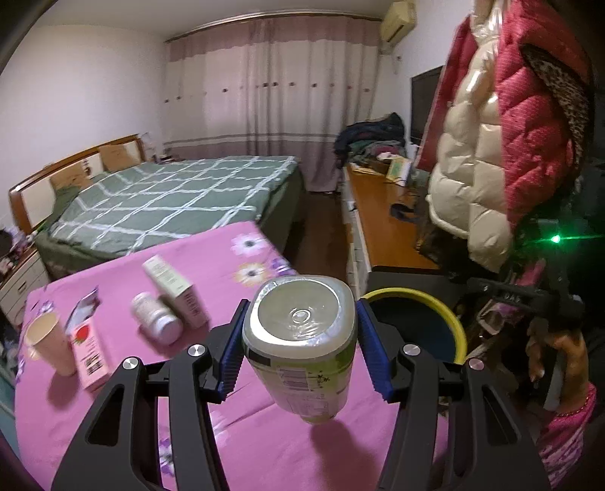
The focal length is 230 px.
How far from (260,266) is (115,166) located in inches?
100.51

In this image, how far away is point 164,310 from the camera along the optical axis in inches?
10.64

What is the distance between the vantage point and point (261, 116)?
2630 mm

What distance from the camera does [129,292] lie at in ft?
1.103

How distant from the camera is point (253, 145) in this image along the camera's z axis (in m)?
2.826

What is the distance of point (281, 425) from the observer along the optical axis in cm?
19.2

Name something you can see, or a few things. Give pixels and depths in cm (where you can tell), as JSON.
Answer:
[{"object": "pink flowered tablecloth", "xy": [264, 434], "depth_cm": 18.2}, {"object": "wooden desk", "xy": [382, 234], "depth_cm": 91.1}, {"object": "small white bottle", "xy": [155, 321], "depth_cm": 25.1}, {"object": "box", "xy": [175, 286], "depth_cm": 26.9}, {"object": "paper cup", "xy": [47, 342]}, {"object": "yellow-rimmed trash bin", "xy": [434, 306], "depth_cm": 40.9}]

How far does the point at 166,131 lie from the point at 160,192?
7.063 feet

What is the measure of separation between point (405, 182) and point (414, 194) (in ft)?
0.526

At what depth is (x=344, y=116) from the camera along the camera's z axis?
2.561 meters

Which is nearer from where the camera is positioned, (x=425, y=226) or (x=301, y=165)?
(x=425, y=226)

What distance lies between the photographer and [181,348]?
0.864 feet

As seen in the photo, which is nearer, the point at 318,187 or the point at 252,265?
the point at 252,265

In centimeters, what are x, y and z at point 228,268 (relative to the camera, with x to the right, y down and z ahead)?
(-13.0, 3.5, 41.1)

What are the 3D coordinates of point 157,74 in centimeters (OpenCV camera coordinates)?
(-205.5, -251.5, 215.7)

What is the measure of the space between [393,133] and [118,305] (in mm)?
2421

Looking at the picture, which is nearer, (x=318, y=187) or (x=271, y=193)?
(x=271, y=193)

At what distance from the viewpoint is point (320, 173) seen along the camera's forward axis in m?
2.883
